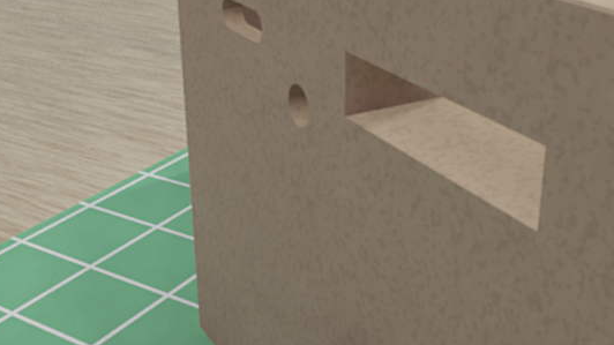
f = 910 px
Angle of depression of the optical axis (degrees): 24 degrees
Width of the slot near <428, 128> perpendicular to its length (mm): 13 mm
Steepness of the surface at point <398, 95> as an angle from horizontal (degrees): 90 degrees
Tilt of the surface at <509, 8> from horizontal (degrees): 90 degrees
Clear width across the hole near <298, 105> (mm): 10 mm
